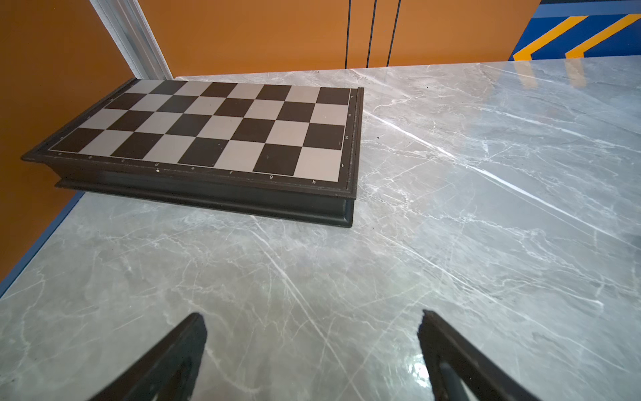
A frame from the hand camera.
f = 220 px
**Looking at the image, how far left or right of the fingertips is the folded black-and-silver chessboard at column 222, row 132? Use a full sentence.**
Compared with the fingertips, the folded black-and-silver chessboard at column 222, row 132 sits off to the side by 3.5 inches to the left.

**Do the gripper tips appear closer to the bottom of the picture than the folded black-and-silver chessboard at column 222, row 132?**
Yes.

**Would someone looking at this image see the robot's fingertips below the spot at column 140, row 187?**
Yes.

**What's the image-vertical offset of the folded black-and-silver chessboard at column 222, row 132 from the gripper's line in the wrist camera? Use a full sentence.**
Looking through the wrist camera, the vertical separation between the gripper's forward line and the folded black-and-silver chessboard at column 222, row 132 is 1.6 inches up.

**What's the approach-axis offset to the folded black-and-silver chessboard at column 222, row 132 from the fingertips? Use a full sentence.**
Looking down the gripper's axis, the fingertips are behind the folded black-and-silver chessboard at column 222, row 132 by 6.4 inches.

